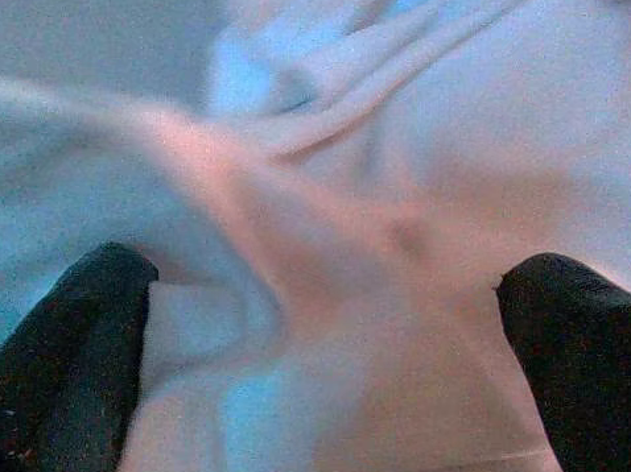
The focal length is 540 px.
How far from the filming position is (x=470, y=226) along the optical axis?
4.03 inches

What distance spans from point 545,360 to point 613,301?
0.014 meters

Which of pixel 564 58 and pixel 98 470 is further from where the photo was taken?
pixel 564 58

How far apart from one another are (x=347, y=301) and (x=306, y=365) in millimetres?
12

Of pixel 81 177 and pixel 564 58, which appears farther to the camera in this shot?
pixel 564 58

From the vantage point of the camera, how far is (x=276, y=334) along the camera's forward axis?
0.281 feet

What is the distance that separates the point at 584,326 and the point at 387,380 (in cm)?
3.0

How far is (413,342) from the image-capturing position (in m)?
0.088

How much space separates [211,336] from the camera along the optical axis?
84 millimetres

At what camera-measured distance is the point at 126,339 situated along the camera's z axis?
0.246ft

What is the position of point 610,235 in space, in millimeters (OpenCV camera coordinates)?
(56, 0, 104)

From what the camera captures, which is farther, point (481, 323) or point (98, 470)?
point (481, 323)

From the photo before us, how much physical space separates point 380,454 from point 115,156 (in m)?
0.064

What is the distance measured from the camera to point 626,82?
0.371 feet

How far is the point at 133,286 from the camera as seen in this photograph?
7.9cm

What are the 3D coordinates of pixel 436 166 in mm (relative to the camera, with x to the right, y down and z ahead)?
(24, -14, 107)

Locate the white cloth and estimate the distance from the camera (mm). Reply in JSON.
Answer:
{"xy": [396, 195], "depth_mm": 103}

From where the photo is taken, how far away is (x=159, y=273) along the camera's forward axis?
0.088 meters
